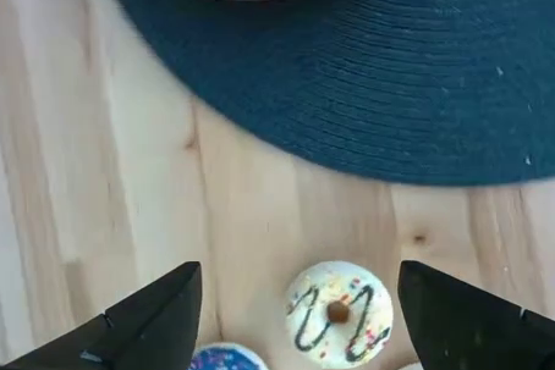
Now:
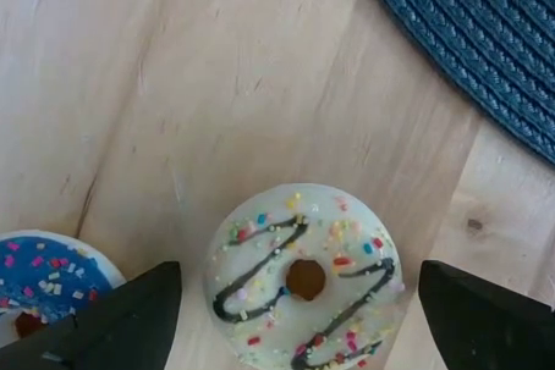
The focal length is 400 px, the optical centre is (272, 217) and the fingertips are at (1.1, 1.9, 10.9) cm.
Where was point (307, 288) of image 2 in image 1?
[340, 316]
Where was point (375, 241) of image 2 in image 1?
[355, 280]
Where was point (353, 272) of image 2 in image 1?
[353, 300]
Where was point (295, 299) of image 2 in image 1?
[336, 324]
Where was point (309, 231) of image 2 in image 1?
[321, 291]
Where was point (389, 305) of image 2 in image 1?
[380, 308]
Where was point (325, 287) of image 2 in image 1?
[347, 312]
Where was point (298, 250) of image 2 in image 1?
[321, 301]
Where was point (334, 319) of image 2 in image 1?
[357, 327]
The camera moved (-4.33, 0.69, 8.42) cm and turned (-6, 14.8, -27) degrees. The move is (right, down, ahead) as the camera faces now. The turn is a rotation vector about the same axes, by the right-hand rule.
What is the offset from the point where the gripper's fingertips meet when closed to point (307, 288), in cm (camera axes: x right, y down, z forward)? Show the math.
In image 1: (340, 316)
Lens distortion: small
With the camera's turn undone = (340, 316) rotated by (6, -14.8, 27) degrees = (197, 270)
Disparity in x = 197 - 307 = -110 px
Pixels from centre = 197 - 272 = -75 px
Depth = (focal length * move right - pixels from centre * move ahead) / disparity = (400 * (-4.33) - (-75) * 8.42) / (-110) = (-1732 - (-631.5)) / (-110) = -1100.5 / (-110) = 10.0 cm
Right of the camera = (x - centre x) * depth / focal length = (307 - 272) * 10.0 / 400 = 0.9 cm
Down from the camera = (y - centre y) * depth / focal length = (288 - 217) * 10.0 / 400 = 1.8 cm
Offset = (right, down, depth) - fingertips = (0.9, 1.8, 10.0) - (1.1, 1.9, 10.9) = (-0.2, -0.1, -0.9) cm
If I closed now, would that point be between the fingertips? yes
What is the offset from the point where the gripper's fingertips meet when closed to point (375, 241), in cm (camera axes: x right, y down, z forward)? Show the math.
In image 1: (355, 280)
Lens distortion: small
With the camera's turn undone = (355, 280) rotated by (6, -14.8, 27) degrees = (227, 245)
Disparity in x = 227 - 375 = -148 px
Pixels from centre = 227 - 272 = -45 px
Depth = (focal length * move right - pixels from centre * move ahead) / disparity = (400 * (-4.33) - (-45) * 8.42) / (-148) = (-1732 - (-378.9)) / (-148) = -1353.1 / (-148) = 9.1 cm
Right of the camera = (x - centre x) * depth / focal length = (375 - 272) * 9.1 / 400 = 2.3 cm
Down from the camera = (y - centre y) * depth / focal length = (241 - 217) * 9.1 / 400 = 0.5 cm
Offset = (right, down, depth) - fingertips = (2.3, 0.5, 9.1) - (1.1, 1.9, 10.9) = (1.2, -1.4, -1.8) cm
If I closed now, would that point be between the fingertips? no
